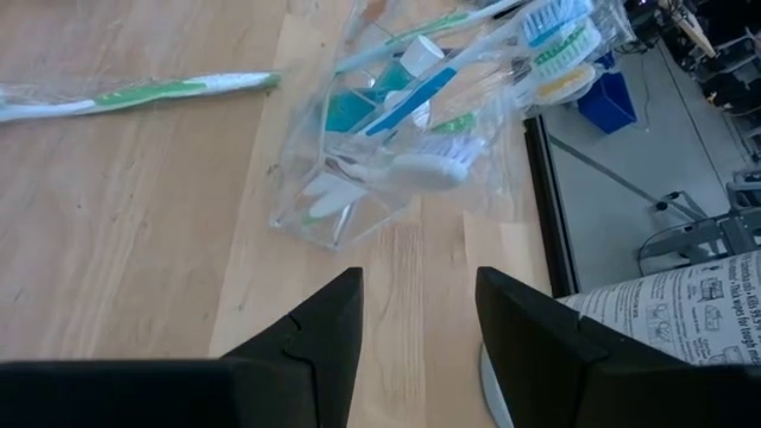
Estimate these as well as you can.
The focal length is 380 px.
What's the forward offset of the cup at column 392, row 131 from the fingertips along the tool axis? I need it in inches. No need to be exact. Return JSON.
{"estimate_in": 5}
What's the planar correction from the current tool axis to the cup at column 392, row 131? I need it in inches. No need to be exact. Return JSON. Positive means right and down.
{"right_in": 0, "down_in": -1}
